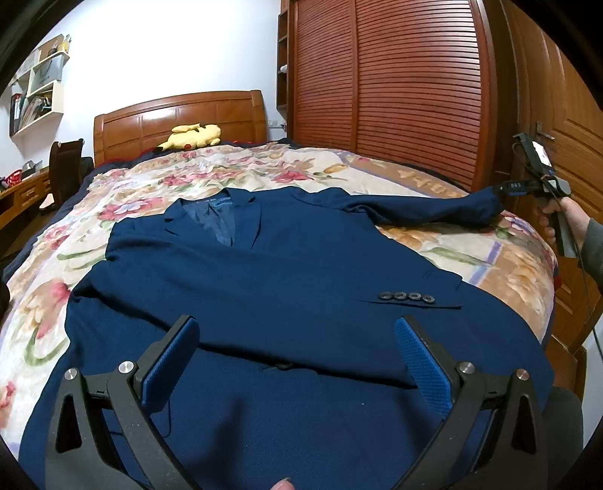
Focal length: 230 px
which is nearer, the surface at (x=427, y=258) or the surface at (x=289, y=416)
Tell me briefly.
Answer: Going with the surface at (x=289, y=416).
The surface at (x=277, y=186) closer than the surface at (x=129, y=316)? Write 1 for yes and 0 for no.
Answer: 0
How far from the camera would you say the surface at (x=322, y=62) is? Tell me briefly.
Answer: Somewhere near 39.5 inches.
